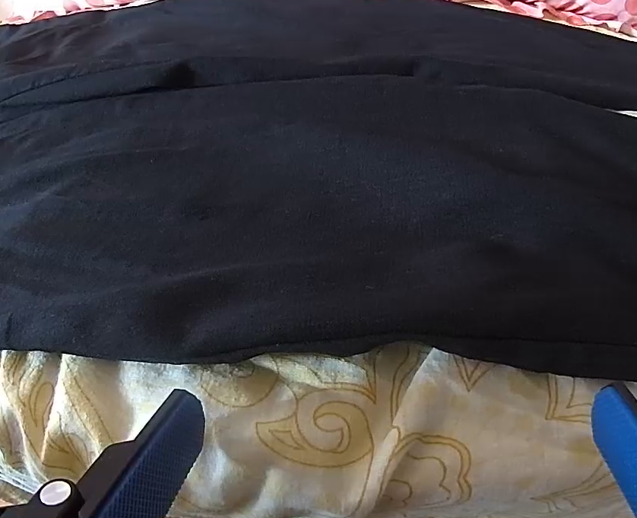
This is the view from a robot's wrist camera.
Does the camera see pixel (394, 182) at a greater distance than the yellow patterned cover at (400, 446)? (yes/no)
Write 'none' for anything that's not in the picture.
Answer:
yes
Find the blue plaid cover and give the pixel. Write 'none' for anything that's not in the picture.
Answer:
none
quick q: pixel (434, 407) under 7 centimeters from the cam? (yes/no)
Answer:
no
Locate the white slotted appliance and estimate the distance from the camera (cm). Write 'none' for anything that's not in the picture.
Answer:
none
